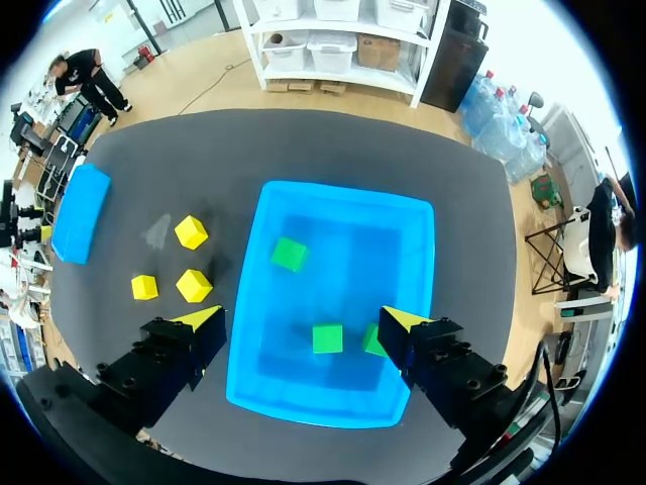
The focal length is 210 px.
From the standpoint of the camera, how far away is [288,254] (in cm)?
22.1

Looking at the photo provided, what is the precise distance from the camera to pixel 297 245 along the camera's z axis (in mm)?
224

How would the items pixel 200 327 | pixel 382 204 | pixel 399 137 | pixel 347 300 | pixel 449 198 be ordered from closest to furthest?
1. pixel 200 327
2. pixel 382 204
3. pixel 347 300
4. pixel 449 198
5. pixel 399 137

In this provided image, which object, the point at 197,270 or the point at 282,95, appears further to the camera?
the point at 282,95

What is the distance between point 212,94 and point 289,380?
6.371 ft

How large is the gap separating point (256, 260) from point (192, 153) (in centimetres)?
26.1

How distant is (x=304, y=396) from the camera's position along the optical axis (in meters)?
0.20

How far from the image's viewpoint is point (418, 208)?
182 mm

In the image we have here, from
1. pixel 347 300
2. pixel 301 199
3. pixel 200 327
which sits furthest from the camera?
pixel 347 300

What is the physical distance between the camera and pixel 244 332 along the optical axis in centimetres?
17.9

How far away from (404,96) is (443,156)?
4.376 ft

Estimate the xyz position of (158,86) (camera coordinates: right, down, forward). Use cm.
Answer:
(-181.9, -179.8, 158.9)

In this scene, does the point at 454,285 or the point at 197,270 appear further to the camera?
the point at 197,270

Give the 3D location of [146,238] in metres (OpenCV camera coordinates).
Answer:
(-0.274, 0.005, 0.282)

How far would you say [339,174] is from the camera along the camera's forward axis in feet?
0.91

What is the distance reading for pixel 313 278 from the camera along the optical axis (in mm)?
243

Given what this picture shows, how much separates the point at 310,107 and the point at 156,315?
136.7 centimetres

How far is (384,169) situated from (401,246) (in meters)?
0.11

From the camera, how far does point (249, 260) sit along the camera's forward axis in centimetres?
18.7

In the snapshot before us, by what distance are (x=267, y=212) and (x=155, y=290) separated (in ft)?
0.74

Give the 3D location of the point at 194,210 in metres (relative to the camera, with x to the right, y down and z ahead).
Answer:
(-0.173, -0.037, 0.284)

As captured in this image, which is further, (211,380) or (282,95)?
(282,95)

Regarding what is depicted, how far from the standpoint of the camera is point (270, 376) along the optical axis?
0.21 m
